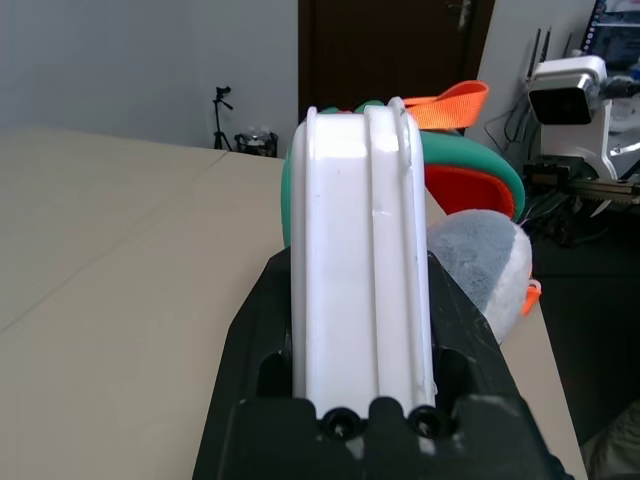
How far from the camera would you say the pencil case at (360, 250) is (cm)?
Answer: 8.3 cm
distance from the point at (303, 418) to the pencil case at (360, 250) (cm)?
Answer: 3.6 cm
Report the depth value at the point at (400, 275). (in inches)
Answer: 3.2 in
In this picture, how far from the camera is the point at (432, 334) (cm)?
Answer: 8.2 cm
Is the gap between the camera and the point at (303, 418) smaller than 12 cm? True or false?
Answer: true
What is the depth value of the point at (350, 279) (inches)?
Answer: 3.2 in
